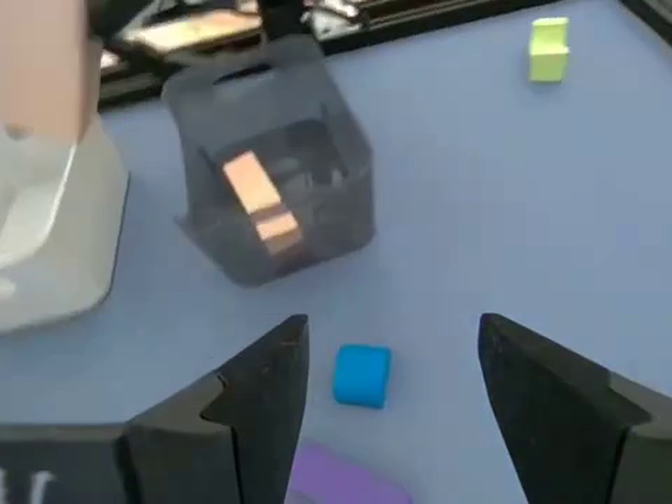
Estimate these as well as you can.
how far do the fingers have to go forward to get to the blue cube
13.4 cm
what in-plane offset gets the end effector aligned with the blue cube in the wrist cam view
left 0.3 cm and down 10.9 cm
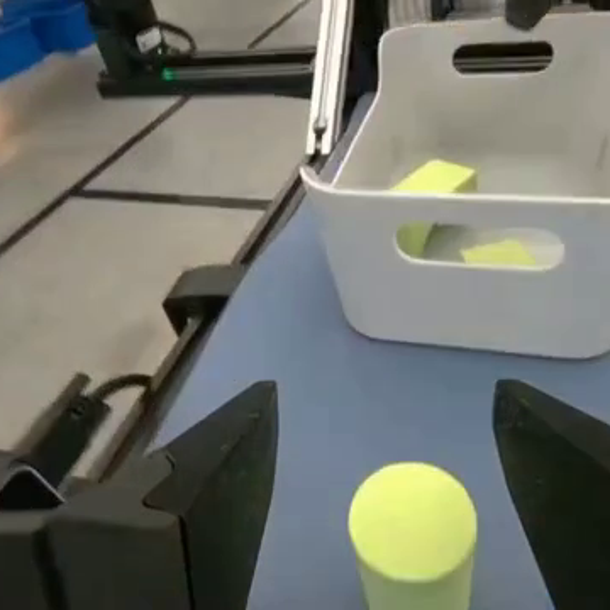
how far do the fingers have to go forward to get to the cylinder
0.6 cm
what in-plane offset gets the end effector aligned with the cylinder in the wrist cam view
right 0.8 cm and down 3.5 cm
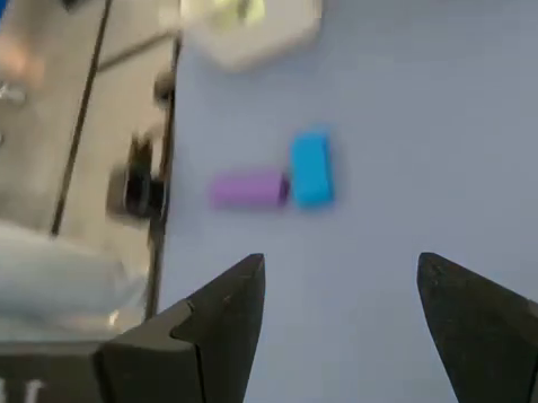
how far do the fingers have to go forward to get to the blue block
18.4 cm
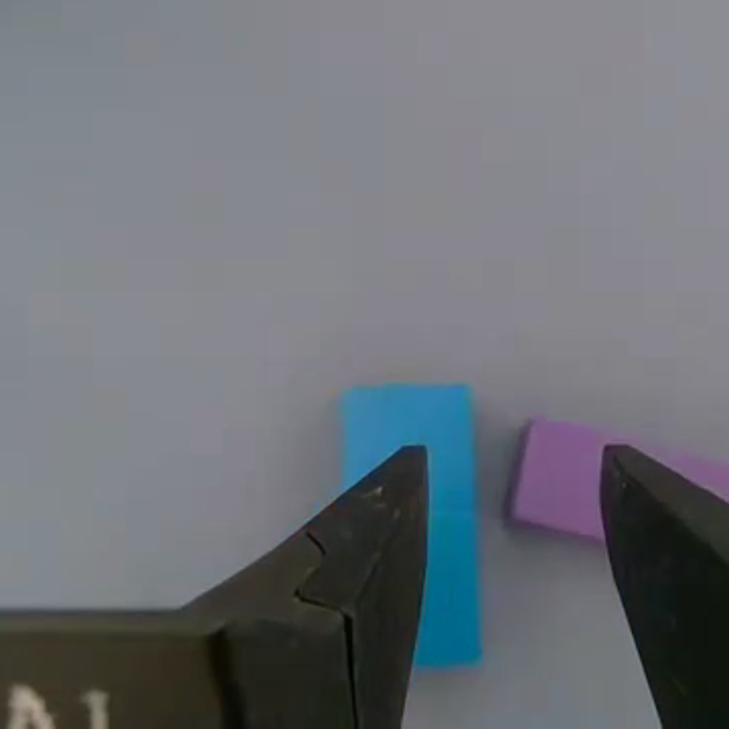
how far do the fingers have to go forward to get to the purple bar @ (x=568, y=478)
3.0 cm
